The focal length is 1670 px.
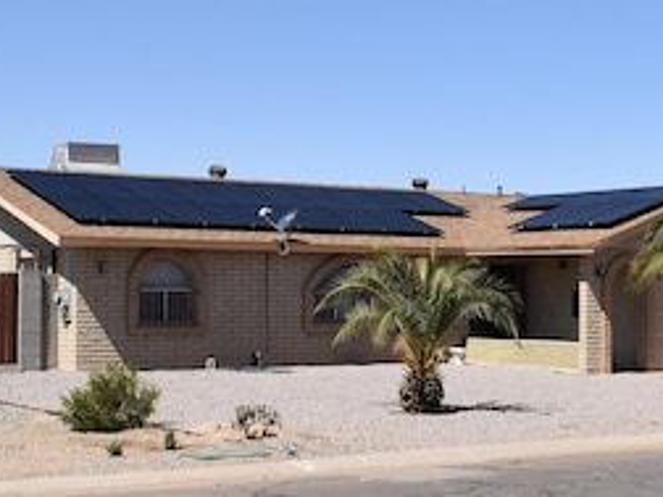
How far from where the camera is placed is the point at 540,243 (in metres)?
32.5

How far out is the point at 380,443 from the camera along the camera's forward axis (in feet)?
59.7

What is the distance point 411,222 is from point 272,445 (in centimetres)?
1828

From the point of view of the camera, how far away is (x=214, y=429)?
18.9 metres

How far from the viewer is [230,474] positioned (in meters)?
15.1

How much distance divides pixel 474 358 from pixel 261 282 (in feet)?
16.6

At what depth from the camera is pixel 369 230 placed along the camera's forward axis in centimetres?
3377

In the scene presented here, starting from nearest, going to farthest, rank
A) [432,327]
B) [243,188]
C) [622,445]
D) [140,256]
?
[622,445] < [432,327] < [140,256] < [243,188]

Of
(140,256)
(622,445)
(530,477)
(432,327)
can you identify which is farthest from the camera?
(140,256)

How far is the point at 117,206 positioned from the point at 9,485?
16968mm

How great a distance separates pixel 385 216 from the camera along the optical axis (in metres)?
35.3

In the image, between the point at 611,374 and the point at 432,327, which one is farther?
the point at 611,374

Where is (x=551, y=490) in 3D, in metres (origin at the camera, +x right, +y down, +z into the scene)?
(1.87, 2.06, 14.20)

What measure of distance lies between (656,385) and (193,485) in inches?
594

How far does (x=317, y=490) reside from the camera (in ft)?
46.8

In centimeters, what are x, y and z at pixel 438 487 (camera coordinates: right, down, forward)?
(93, 208, 1450)

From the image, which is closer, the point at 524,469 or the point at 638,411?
the point at 524,469

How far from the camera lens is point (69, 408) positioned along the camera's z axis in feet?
63.1

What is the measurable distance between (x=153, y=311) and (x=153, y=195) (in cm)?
307

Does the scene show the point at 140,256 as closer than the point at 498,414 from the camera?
No

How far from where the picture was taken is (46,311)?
98.3 feet

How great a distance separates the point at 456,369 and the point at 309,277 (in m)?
3.38

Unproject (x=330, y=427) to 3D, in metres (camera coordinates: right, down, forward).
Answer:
(-0.01, 2.14, 20.03)
